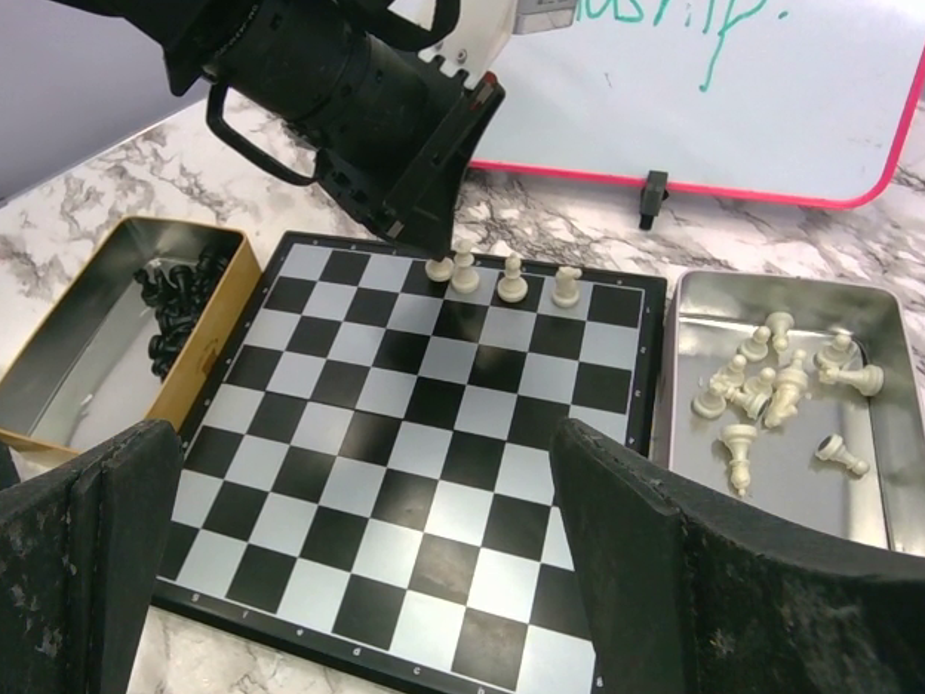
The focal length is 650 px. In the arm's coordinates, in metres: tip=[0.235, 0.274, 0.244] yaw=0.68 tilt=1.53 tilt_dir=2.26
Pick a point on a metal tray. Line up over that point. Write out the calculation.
Metal tray: pixel (876, 509)
Going straight down, the gripper lands at: (435, 652)
Gap right in the image ≈ 0.233 m
Gap up in the image ≈ 0.062 m
Image right, in the arm's axes = (cos(yaw), sin(yaw)) = (cos(0.68), sin(0.68)) = (0.778, 0.629)
Image up, in the arm's axes = (-sin(yaw), cos(yaw)) = (-0.629, 0.778)
Move = gap right × image right + gap up × image up = 0.233 × (0.778, 0.629) + 0.062 × (-0.629, 0.778) = (0.142, 0.195) m
New position = tip + move = (0.235, 0.274) + (0.142, 0.195) = (0.377, 0.469) m
Length of the move = √(0.142² + 0.195²) = 0.241 m
Already lined up (within 0.02 m)? 0.241 ≥ 0.02, so no
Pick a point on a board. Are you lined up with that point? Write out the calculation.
Board: pixel (369, 550)
Going straight down, the gripper lands at: (435, 652)
Gap right in the image ≈ -0.033 m
Gap up in the image ≈ 0.053 m
Image right, in the arm's axes = (cos(yaw), sin(yaw)) = (cos(0.68), sin(0.68)) = (0.778, 0.629)
Image up, in the arm's axes = (-sin(yaw), cos(yaw)) = (-0.629, 0.778)
Move = gap right × image right + gap up × image up = -0.033 × (0.778, 0.629) + 0.053 × (-0.629, 0.778) = (-0.059, 0.020) m
New position = tip + move = (0.235, 0.274) + (-0.059, 0.020) = (0.176, 0.294) m
Length of the move = √((-0.059)² + 0.020²) = 0.062 m
Lined up (within 0.02 m)? 0.062 ≥ 0.02, so no
